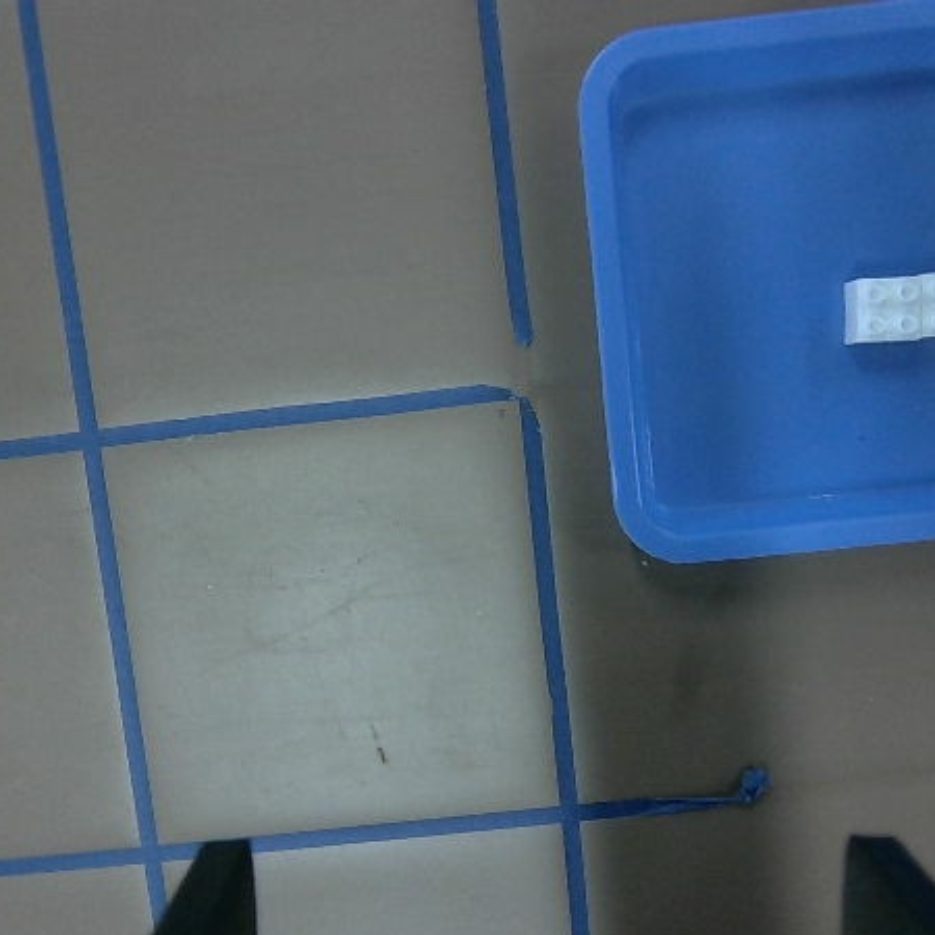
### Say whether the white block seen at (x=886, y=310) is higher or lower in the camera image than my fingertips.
The white block seen at (x=886, y=310) is higher in the camera image.

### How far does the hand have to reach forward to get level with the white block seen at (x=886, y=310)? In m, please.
0.347 m forward.

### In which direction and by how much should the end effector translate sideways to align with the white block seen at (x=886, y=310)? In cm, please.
Just about 19.2 cm right.

